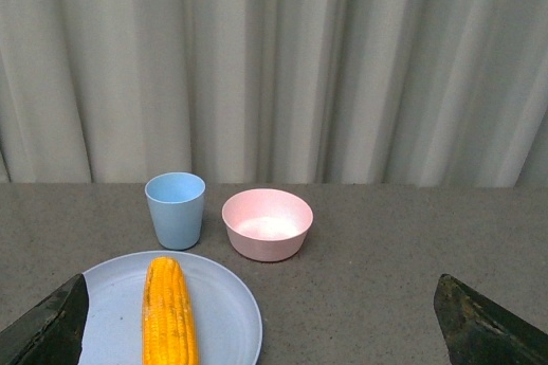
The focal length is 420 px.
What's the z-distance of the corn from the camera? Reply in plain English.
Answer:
In camera coordinates, the corn has a depth of 37.2 centimetres.
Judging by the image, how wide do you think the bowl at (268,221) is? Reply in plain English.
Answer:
Measured across, the bowl at (268,221) comes to 11.3 centimetres.
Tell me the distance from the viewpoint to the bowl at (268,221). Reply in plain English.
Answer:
Along the camera's viewing axis, the bowl at (268,221) is 60.7 centimetres out.
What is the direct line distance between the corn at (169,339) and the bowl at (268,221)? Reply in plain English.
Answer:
The bowl at (268,221) lies at a distance from the corn at (169,339) of about 27.6 centimetres.
